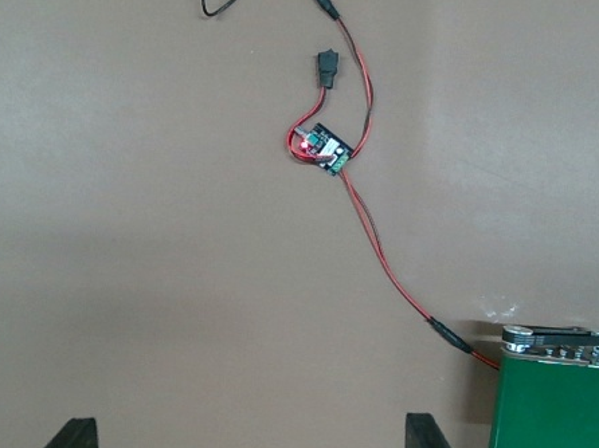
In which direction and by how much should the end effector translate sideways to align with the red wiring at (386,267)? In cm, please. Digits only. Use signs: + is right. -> +11.7
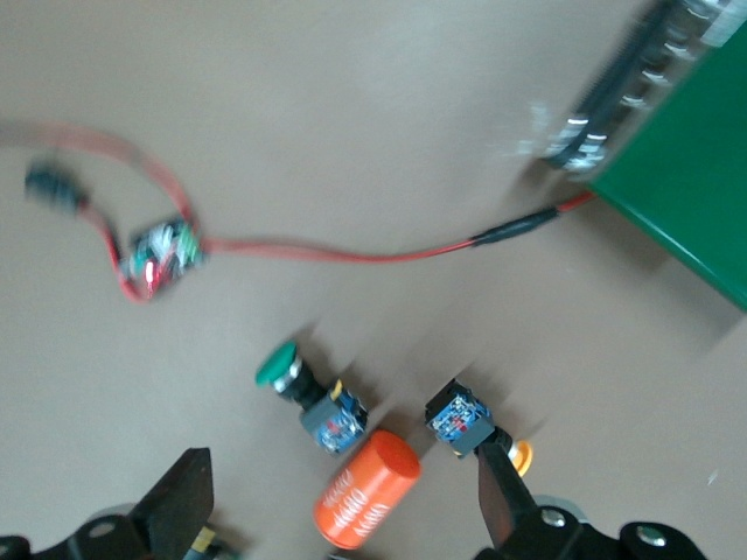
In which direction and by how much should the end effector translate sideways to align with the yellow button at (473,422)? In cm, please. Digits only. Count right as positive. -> +7.8
